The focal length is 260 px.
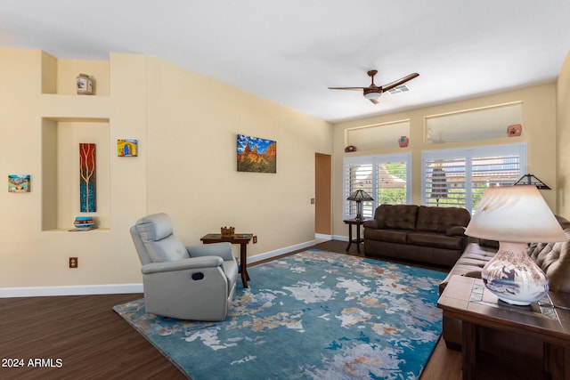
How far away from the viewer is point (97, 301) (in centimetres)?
295

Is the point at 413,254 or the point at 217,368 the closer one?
the point at 217,368

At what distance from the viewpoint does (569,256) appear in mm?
1714

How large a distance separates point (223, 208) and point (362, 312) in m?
2.52

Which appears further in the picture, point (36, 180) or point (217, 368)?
point (36, 180)

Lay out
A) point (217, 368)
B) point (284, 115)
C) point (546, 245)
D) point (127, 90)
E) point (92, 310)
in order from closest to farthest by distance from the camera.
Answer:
point (217, 368)
point (546, 245)
point (92, 310)
point (127, 90)
point (284, 115)

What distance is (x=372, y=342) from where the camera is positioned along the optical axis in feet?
7.07

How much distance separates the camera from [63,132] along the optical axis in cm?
340

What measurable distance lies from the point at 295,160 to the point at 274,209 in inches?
46.6

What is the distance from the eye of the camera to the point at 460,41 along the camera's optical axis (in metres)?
2.88

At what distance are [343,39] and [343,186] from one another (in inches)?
157

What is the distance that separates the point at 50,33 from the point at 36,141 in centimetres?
124

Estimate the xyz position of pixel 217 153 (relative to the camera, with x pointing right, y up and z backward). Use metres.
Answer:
(-1.06, 0.58, -4.07)

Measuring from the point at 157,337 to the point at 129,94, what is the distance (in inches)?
111

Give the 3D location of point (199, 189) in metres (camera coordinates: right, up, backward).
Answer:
(-1.27, 0.01, -3.84)

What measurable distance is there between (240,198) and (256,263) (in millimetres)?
1158

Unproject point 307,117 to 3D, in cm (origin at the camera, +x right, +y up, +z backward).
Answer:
(51, 165, -582)

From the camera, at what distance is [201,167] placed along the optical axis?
152 inches

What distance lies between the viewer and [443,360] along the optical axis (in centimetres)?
194

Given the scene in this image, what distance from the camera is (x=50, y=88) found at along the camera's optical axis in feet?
10.7

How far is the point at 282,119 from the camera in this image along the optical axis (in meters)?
5.18

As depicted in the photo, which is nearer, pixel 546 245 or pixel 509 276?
pixel 509 276

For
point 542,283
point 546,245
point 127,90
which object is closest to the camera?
point 542,283
